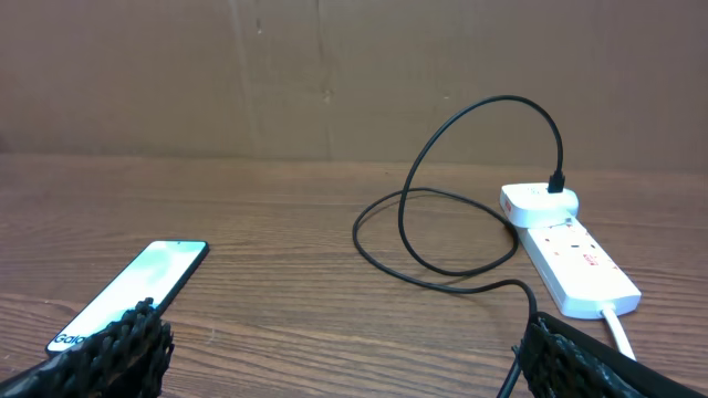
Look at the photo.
Right now, the phone seen at 153,278 is 34.8 cm from the gripper tips.
